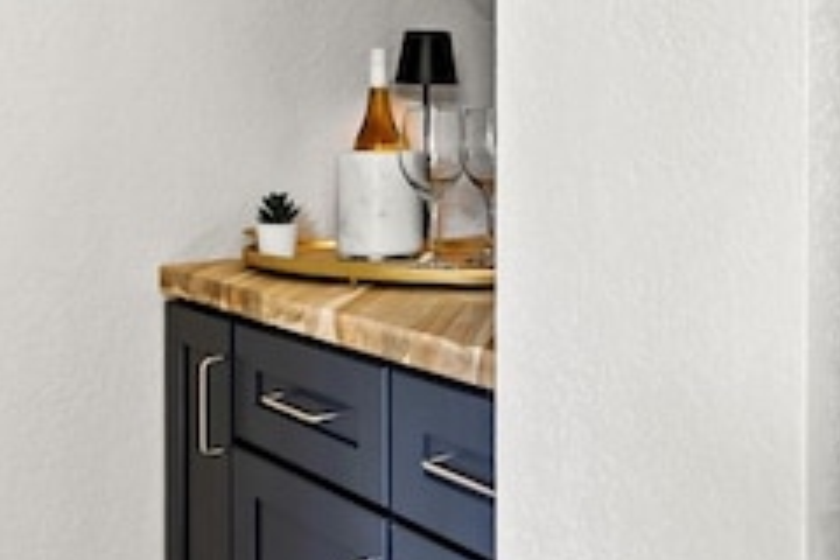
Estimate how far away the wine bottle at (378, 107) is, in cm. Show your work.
Edges: (379, 48), (378, 153)
Real size ~ 15.2 cm
Apparent size = sqrt((379 - 378)**2 + (153 - 48)**2) = 105 px
Focal length ~ 1270 px
Depth = focal length * real size / apparent size = 1270 * 15.2 / 105 = 183.8 cm
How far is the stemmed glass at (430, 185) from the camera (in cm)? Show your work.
Edges: (420, 92), (437, 250)
Real size ~ 22.8 cm
Apparent size = sqrt((437 - 420)**2 + (250 - 92)**2) = 159 px
Depth = focal length * real size / apparent size = 1270 * 22.8 / 159 = 182.1 cm
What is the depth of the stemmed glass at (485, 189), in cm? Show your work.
Edges: (485, 107), (486, 263)
Real size ~ 22.0 cm
Apparent size = sqrt((486 - 485)**2 + (263 - 107)**2) = 156 px
Depth = focal length * real size / apparent size = 1270 * 22.0 / 156 = 179.1 cm
